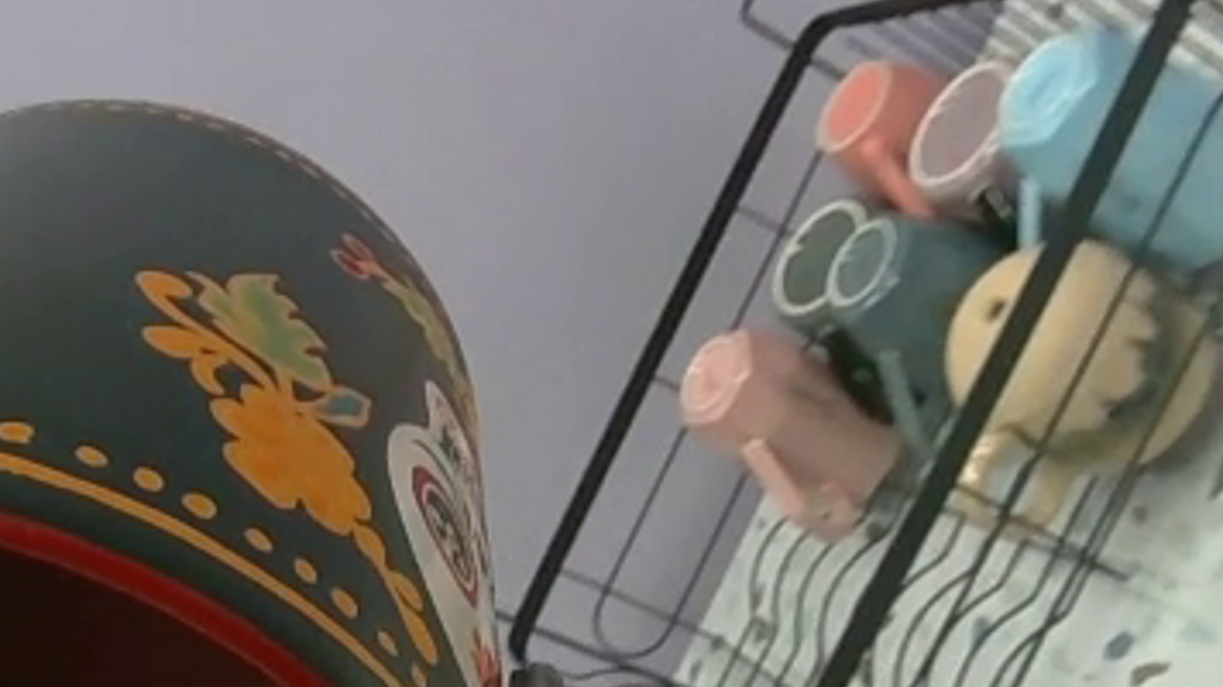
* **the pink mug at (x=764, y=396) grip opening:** 70 millimeters
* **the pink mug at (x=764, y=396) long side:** 130 millimeters
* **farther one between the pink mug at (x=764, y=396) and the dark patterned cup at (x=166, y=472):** The pink mug
